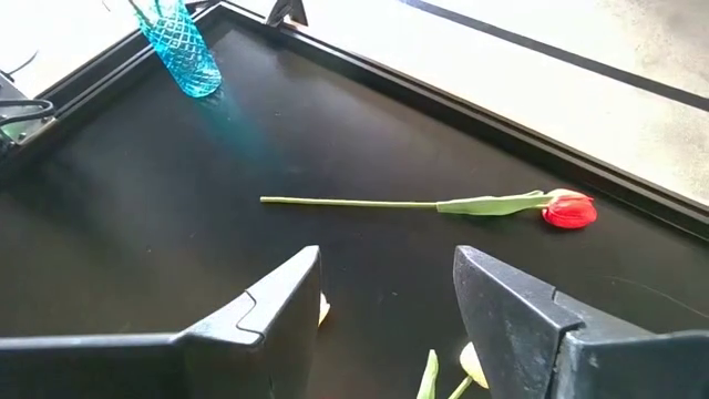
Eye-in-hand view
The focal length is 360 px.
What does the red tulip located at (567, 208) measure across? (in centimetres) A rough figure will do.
The red tulip located at (567, 208) has a width of 3 cm.

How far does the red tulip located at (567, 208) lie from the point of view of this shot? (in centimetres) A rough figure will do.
The estimated depth of the red tulip located at (567, 208) from the camera is 34 cm.

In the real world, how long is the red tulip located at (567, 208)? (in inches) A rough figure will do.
Measured along its longest side, the red tulip located at (567, 208) is about 2 in.

